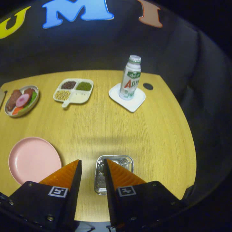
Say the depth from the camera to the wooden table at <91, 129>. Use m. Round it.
I'd say 0.32 meters.
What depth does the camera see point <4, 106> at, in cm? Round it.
Estimated at 32 centimeters.
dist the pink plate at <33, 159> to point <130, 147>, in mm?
303 millimeters or so.
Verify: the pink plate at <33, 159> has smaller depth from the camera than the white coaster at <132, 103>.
Yes.
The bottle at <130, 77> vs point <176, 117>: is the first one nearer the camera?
Yes.
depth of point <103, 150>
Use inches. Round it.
Depth: 11 inches.
